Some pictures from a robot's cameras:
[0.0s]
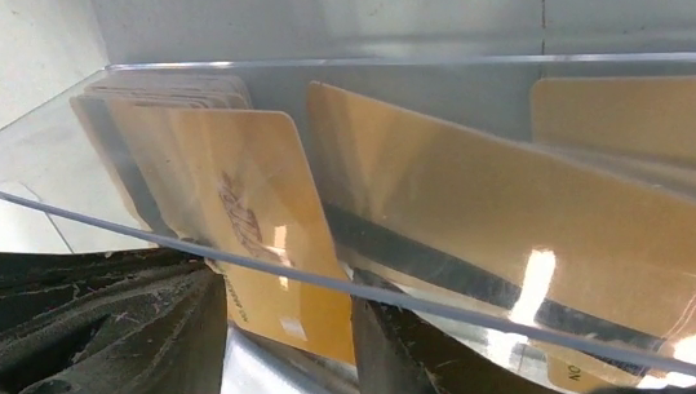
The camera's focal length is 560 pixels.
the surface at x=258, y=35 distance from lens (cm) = 13.3
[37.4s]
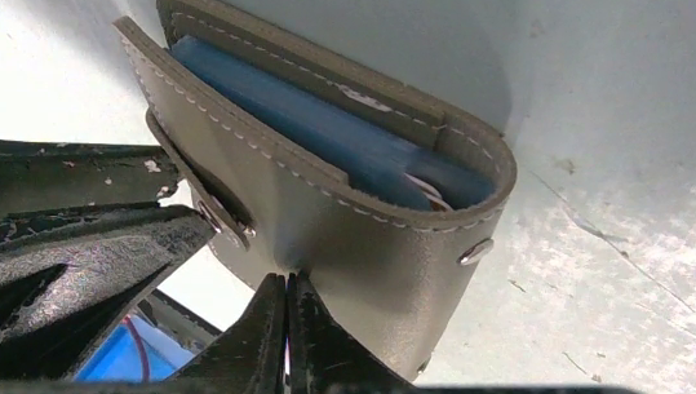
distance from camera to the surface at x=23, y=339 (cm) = 12.2
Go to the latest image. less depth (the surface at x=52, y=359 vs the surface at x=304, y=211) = surface at x=304, y=211
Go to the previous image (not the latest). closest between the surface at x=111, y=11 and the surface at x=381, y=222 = surface at x=381, y=222
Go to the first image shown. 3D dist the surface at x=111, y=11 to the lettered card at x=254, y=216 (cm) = 7.6
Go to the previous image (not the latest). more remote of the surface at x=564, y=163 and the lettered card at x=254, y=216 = lettered card at x=254, y=216
